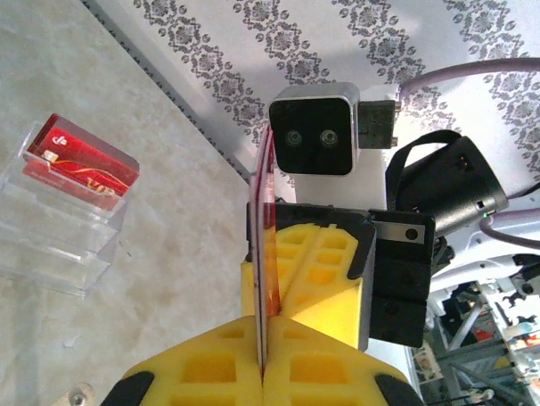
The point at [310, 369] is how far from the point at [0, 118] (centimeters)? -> Roughly 41.1 centimeters in a straight line.
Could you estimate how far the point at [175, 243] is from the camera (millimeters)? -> I'd estimate 459 millimeters.
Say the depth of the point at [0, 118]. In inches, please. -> 13.6 inches or so.
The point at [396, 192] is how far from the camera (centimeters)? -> About 24.6 centimeters from the camera.
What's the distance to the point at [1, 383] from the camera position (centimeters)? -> Maybe 24.5 centimeters.
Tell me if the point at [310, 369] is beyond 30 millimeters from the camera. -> Yes
